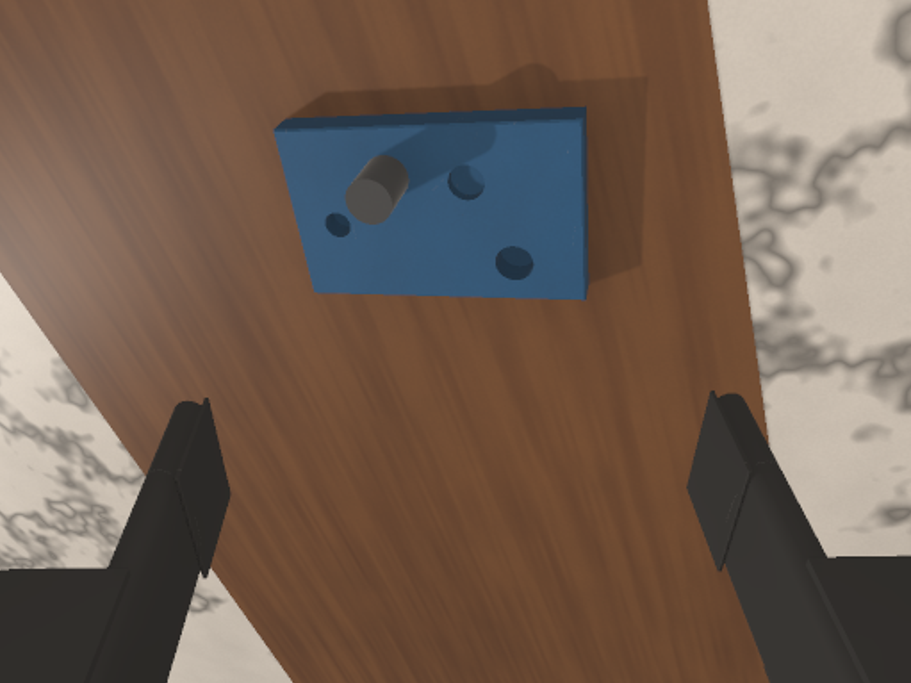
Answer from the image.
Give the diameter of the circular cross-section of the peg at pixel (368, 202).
1 cm

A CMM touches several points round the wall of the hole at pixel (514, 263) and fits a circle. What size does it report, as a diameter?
1 cm

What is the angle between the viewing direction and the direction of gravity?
38°

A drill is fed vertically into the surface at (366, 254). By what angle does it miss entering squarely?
0°

